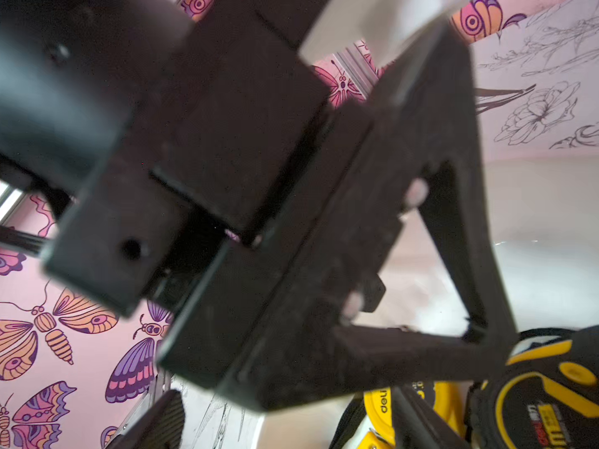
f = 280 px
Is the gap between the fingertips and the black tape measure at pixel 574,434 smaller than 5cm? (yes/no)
No.
